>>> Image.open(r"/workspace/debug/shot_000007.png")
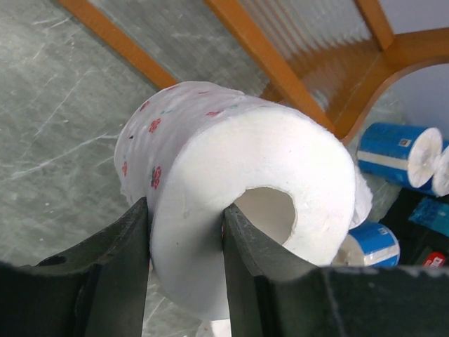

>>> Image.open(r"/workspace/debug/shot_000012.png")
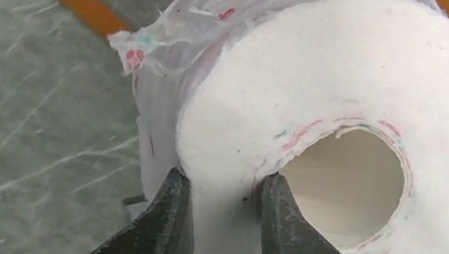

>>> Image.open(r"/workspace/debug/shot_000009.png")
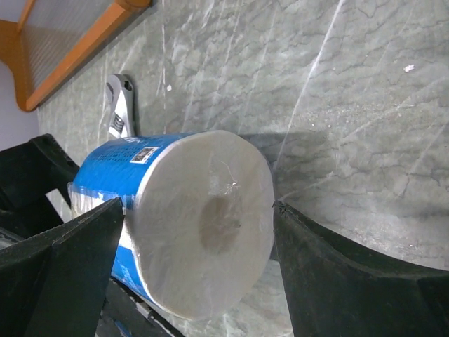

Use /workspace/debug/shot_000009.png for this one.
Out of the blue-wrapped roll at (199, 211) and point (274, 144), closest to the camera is the blue-wrapped roll at (199, 211).
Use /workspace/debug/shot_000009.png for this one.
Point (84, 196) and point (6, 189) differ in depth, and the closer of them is point (84, 196).
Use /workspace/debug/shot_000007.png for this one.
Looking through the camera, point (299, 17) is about 0.291 m away.
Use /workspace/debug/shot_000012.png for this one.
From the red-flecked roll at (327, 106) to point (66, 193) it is 0.379 m.
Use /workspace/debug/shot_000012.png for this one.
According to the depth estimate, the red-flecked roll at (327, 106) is 0.138 m from the camera.
